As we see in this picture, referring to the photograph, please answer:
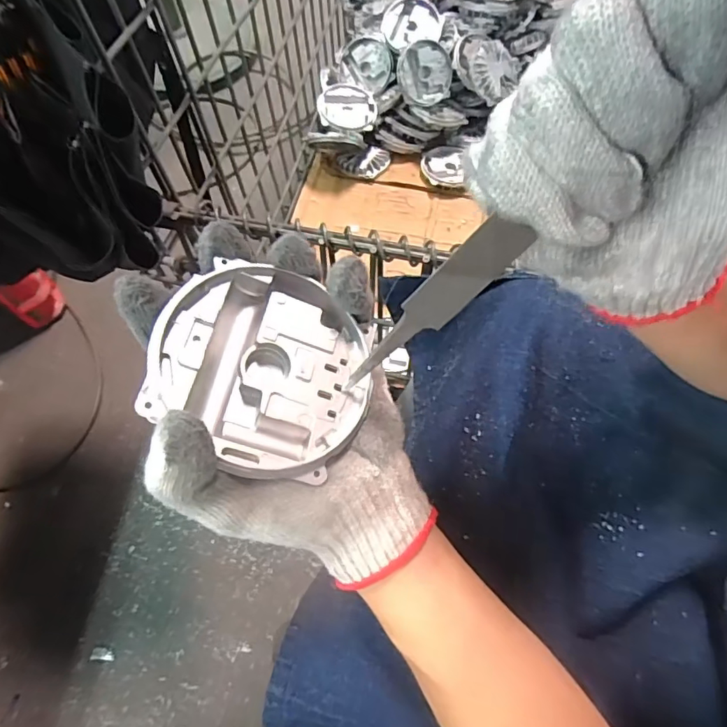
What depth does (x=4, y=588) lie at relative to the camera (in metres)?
0.801

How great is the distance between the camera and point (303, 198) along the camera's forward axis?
0.964 meters

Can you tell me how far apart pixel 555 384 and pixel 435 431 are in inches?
4.04

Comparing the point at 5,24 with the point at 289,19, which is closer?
the point at 5,24

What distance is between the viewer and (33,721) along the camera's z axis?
0.705m

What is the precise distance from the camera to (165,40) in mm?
540

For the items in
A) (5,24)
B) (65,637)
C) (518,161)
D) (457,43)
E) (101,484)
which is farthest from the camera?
(457,43)

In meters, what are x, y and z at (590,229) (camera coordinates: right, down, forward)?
(0.084, -0.050, 0.188)

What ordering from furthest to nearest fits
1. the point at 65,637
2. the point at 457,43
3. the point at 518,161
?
the point at 457,43
the point at 65,637
the point at 518,161

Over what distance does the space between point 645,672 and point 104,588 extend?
74.5 centimetres

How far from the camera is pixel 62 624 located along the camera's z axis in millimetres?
771

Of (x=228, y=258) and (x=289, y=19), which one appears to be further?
(x=289, y=19)

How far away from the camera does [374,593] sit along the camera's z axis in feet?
0.882

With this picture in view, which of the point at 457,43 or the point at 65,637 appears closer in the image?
the point at 65,637

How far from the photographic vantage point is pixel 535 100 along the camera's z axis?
0.164 m

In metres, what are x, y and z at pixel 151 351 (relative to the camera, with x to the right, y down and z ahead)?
(-0.099, -0.005, 0.237)

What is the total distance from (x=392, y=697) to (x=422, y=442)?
0.508 ft

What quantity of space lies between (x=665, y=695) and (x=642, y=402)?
20.7cm

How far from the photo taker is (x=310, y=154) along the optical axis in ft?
3.350

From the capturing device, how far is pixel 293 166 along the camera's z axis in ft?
3.135

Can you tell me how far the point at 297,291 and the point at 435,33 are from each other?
0.922 m

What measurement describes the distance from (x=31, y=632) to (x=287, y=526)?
77.9 cm

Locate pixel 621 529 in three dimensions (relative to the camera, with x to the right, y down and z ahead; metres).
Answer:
(0.199, 0.128, 0.392)
